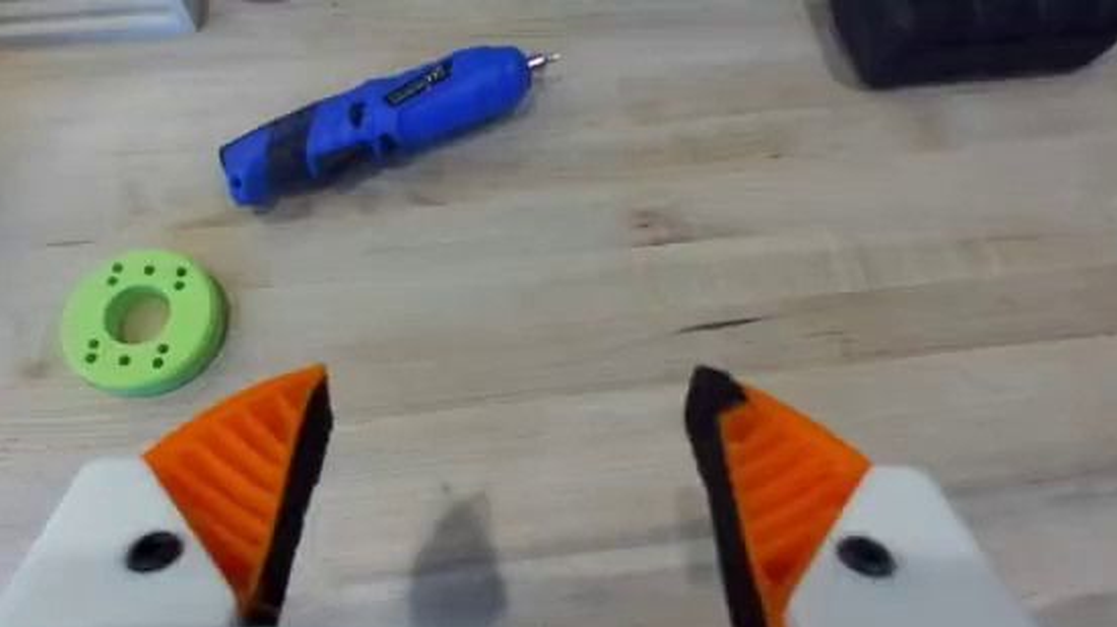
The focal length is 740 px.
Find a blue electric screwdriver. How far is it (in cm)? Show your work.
Pixel: (401, 112)
Edges: (226, 174), (557, 57)
Apparent size = √((557 - 226)² + (174 - 57)²) = 351 px
Actual size ≈ 23.2 cm
Distance = focal length · actual size / apparent size = 740 · 23.2 / 351 = 48.9 cm
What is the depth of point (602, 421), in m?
0.425
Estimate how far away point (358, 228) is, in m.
0.470
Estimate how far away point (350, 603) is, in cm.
38.9
